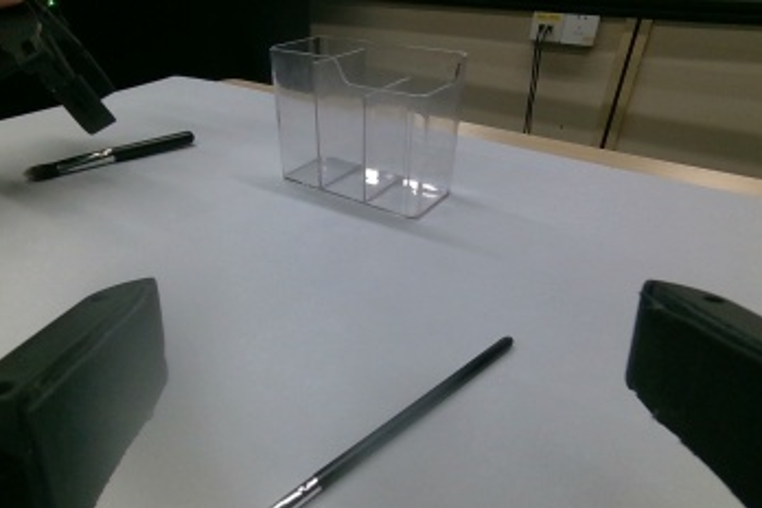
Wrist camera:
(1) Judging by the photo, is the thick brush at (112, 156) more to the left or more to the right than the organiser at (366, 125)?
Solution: left
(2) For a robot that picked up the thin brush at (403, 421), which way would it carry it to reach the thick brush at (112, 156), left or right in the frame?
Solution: left
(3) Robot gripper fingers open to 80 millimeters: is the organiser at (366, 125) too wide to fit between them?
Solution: Yep.
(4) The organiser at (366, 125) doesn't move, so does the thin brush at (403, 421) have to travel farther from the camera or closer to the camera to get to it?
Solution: farther
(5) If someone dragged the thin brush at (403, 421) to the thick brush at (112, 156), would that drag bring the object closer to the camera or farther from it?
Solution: farther
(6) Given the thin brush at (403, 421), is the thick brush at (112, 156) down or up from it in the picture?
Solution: up
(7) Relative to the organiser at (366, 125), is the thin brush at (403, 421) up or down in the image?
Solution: down
